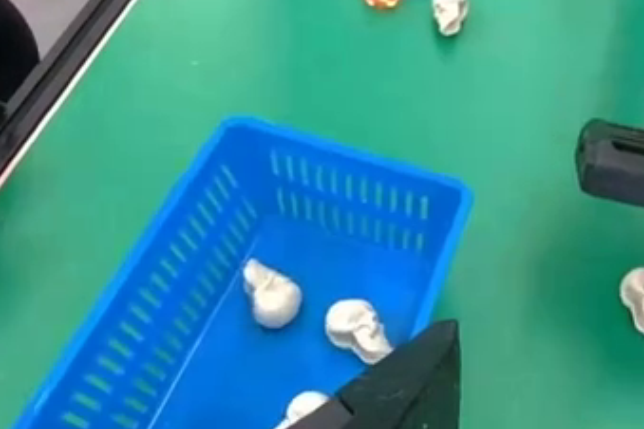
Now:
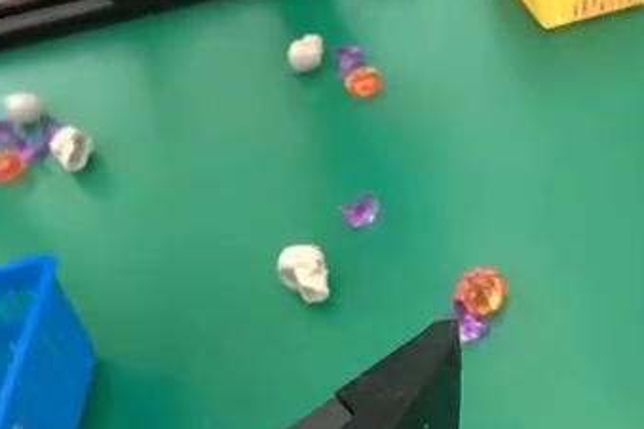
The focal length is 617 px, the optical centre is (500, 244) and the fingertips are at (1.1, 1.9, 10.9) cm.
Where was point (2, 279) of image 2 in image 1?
[425, 183]
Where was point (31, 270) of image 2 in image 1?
[451, 190]
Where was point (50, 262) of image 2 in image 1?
[464, 189]
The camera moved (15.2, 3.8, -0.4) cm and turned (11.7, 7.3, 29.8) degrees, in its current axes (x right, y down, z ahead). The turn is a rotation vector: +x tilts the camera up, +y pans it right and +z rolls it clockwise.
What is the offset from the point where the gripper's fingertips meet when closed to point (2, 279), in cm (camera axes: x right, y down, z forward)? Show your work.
Match in image 1: (425, 183)
Lens distortion: small
Corrected for the turn = (425, 183) rotated by (-11.7, -7.3, -29.8) degrees = (357, 372)
Shift in x = 357 - 2 = 355 px
Pixels from centre = 357 - 500 = -143 px
Depth = (focal length * move right - pixels from centre * move ahead) / shift = (617 * 15.2 - (-143) * (-0.4)) / 355 = (9378.4 - 57.2) / 355 = 9321.2 / 355 = 26.3 cm
Right of the camera: about -21.5 cm
Down from the camera: about 1.5 cm
Offset = (right, down, depth) - fingertips = (-21.5, 1.5, 26.3) - (1.1, 1.9, 10.9) = (-22.6, -0.4, 15.4) cm
Is that point where the fingertips would close? no
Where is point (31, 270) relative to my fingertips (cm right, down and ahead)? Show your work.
Match in image 1: (451, 190)
Lens distortion: small
Corrected for the turn = (451, 190) rotated by (-11.7, -7.3, -29.8) degrees = (385, 364)
Shift in x = 385 - 31 = 354 px
Pixels from centre = 385 - 500 = -115 px
Depth = (focal length * move right - pixels from centre * move ahead) / shift = (617 * 15.2 - (-115) * (-0.4)) / 354 = (9378.4 - 46) / 354 = 9332.4 / 354 = 26.4 cm
Right of the camera: about -20.4 cm
Down from the camera: about 1.1 cm
Offset = (right, down, depth) - fingertips = (-20.4, 1.1, 26.4) - (1.1, 1.9, 10.9) = (-21.5, -0.8, 15.5) cm
Is that point where the fingertips would close? no
